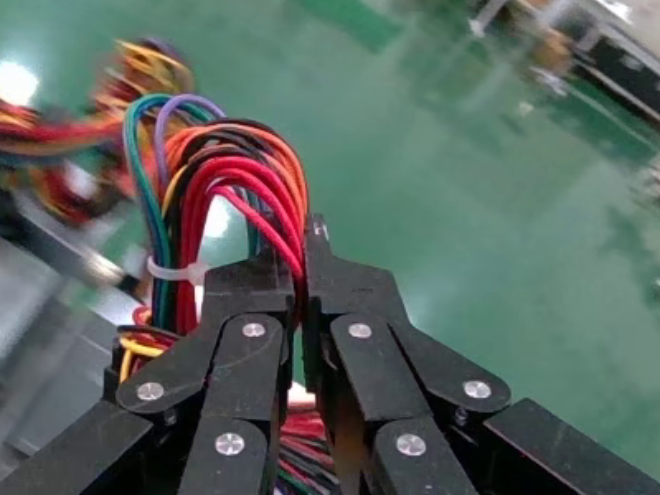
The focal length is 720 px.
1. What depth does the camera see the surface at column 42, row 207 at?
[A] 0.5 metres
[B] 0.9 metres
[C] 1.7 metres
A
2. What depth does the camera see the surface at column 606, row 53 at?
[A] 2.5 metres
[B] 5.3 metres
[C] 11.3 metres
B
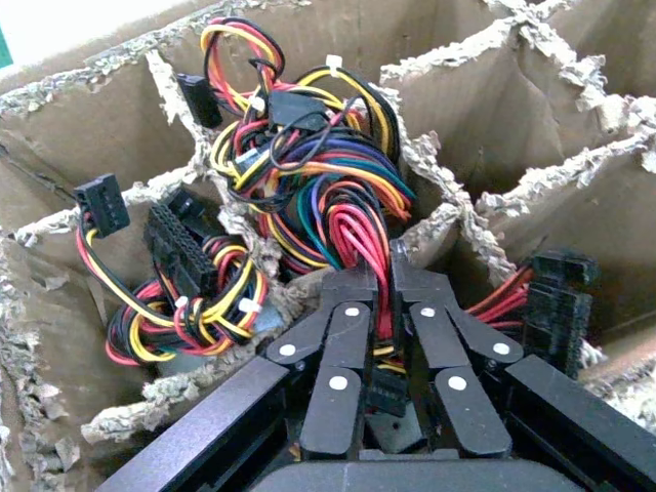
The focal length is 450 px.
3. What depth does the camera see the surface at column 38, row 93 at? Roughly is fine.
0.2 metres
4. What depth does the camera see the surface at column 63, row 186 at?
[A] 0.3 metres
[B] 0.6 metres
A
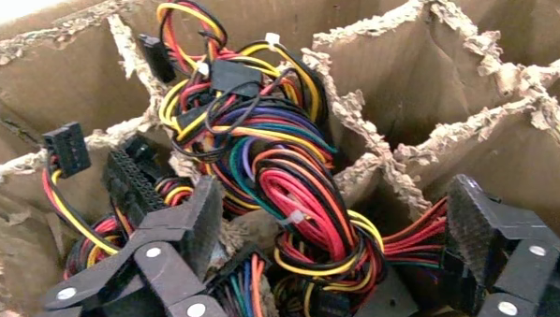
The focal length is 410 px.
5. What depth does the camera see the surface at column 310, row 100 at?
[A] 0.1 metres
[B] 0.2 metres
B
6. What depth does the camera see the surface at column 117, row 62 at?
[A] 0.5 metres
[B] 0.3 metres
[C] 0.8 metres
B
